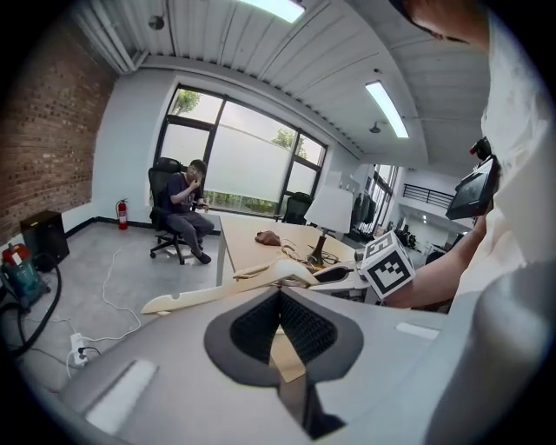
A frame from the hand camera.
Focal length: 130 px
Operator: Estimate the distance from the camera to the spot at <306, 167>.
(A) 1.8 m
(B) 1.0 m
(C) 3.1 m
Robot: C
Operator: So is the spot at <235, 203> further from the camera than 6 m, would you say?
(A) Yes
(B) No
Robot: B
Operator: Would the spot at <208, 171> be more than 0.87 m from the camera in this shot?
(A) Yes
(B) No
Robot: A
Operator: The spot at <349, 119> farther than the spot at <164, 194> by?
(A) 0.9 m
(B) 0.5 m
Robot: A
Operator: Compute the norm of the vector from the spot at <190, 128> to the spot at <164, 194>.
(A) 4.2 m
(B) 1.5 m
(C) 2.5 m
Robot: B
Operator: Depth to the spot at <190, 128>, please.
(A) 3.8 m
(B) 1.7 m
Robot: B
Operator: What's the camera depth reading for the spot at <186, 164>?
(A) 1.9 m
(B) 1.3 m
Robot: A
